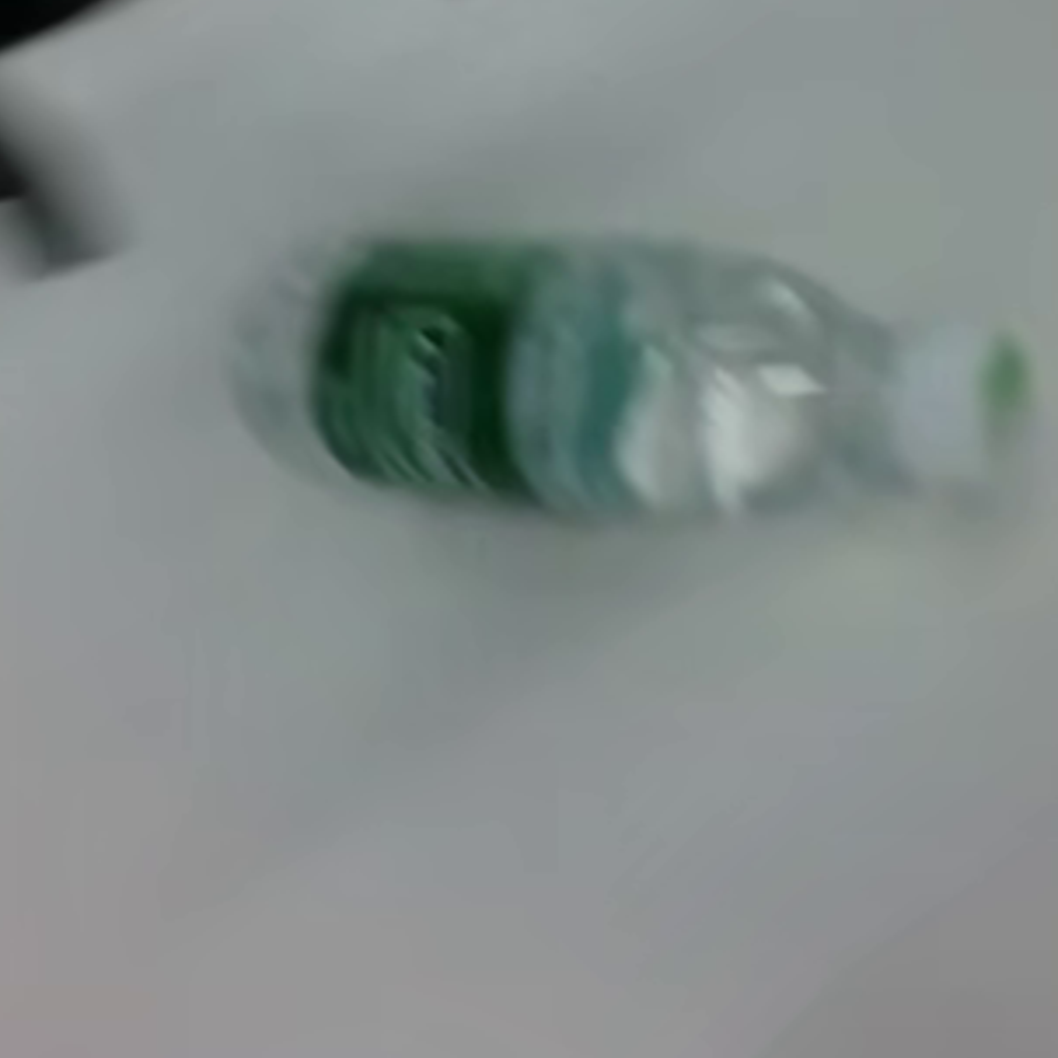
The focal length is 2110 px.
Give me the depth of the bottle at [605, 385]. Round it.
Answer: 0.43 meters
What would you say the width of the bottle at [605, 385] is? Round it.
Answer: 0.06 meters
